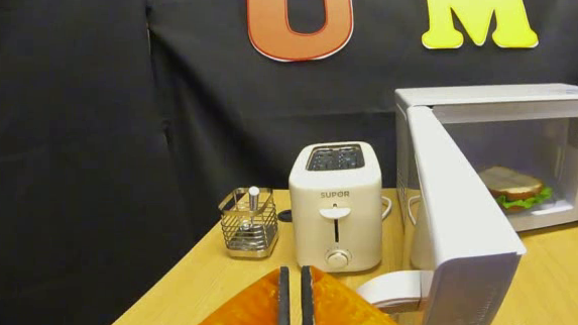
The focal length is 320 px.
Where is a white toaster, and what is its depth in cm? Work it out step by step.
Pixel: (336, 215)
Endpoints: (291, 211), (381, 204)
Size in the image = sqrt((381 - 291)^2 + (211 - 204)^2) = 90 px
True size ≈ 11.1 cm
Distance from the camera = focal length * true size / size in the image = 320 * 11.1 / 90 = 39.5 cm
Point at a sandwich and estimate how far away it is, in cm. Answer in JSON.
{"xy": [521, 190], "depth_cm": 38.8}
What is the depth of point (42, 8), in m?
0.472
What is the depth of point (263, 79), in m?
0.770
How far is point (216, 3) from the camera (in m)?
0.741
